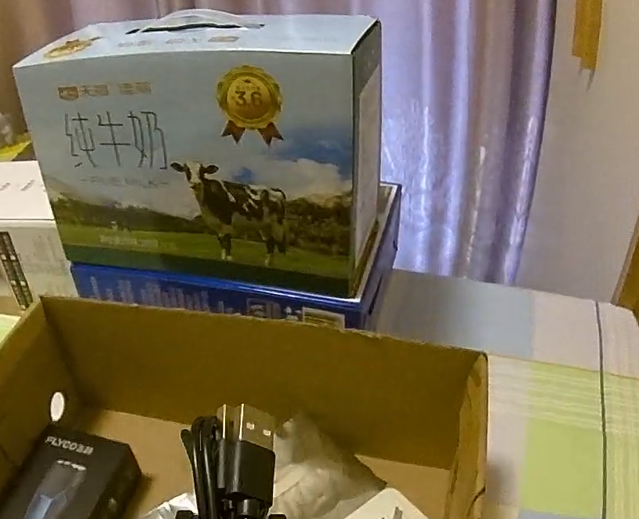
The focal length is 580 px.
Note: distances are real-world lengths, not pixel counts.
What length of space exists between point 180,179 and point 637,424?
1.489ft

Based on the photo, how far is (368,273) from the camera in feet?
1.64

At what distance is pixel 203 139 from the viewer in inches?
16.59

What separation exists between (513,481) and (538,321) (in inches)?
8.42

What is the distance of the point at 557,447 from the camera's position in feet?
1.50

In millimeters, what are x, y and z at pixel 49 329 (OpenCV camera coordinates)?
(-213, 50, 427)

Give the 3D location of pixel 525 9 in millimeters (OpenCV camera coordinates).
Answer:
(470, -575, 1182)

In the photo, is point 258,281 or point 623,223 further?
point 623,223

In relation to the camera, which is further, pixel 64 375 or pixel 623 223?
pixel 623 223

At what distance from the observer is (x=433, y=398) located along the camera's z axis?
0.40 m

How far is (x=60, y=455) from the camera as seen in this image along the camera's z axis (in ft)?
1.28

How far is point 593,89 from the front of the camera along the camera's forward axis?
0.82m

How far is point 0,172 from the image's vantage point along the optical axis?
24.30 inches

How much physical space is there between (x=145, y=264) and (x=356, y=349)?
0.22m

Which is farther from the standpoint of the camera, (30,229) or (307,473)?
(30,229)

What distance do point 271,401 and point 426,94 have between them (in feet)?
3.66

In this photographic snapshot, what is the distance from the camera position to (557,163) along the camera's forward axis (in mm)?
1099

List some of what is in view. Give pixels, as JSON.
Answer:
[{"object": "coiled black USB cable", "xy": [232, 512]}]
